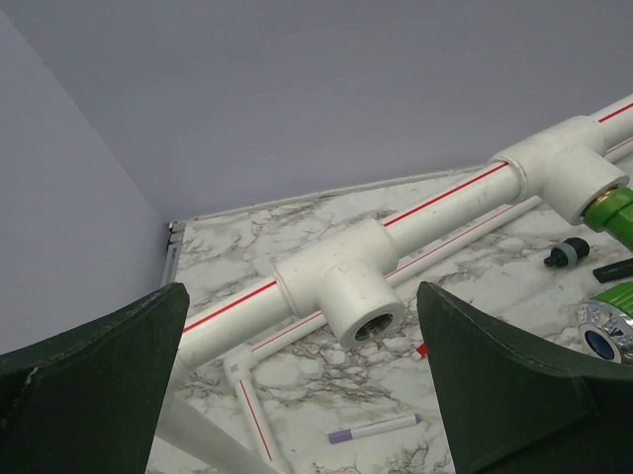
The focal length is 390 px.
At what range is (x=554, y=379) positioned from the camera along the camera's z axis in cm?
6.3

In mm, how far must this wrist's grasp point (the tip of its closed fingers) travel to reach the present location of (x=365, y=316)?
45

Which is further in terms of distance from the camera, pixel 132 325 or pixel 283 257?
pixel 283 257

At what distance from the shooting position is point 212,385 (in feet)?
1.913

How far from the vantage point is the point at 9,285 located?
450mm

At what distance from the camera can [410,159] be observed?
767mm

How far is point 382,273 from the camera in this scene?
20.6cm

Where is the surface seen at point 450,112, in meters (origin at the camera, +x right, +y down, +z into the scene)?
(0.233, -0.231, 0.686)

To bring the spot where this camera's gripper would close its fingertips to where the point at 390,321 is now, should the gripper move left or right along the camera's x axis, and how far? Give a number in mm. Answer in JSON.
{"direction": "right", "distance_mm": 43}

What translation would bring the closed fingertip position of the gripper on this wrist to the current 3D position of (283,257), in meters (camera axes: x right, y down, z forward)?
(-0.060, 0.010, 0.567)

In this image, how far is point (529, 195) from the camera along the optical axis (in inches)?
8.93

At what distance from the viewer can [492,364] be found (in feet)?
0.280

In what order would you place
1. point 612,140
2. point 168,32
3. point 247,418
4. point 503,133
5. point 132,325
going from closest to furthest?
point 132,325 < point 612,140 < point 247,418 < point 168,32 < point 503,133

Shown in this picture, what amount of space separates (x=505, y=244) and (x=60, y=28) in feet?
2.459

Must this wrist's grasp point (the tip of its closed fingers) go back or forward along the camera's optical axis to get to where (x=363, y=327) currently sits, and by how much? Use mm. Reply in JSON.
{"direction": "forward", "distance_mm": 44}

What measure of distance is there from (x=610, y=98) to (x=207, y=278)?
0.799 metres

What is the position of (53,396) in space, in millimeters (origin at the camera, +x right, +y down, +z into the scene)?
(-52, 30, 75)

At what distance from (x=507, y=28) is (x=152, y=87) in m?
0.556

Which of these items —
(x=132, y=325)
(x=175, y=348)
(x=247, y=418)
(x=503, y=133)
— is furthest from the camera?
(x=503, y=133)

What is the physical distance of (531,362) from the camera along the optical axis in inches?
2.88

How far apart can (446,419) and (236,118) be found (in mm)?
639

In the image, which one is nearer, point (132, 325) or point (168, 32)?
point (132, 325)

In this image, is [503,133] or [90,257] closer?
[90,257]

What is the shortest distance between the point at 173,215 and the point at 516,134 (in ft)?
2.361

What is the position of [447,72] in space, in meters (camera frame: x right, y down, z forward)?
(0.208, -0.276, 0.628)

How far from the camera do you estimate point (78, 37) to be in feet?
1.795

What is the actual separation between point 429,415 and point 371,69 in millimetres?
518
